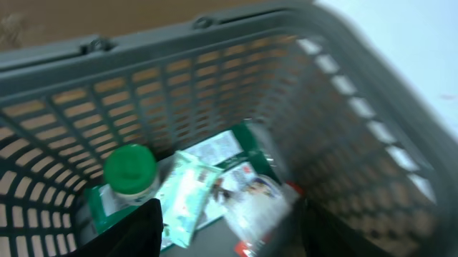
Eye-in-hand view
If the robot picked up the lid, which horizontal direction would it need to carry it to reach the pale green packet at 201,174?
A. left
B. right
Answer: B.
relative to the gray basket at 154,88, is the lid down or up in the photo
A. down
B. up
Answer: A.
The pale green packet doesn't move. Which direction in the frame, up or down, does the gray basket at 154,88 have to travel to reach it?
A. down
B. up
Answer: A.
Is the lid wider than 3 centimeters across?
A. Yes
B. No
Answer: A.
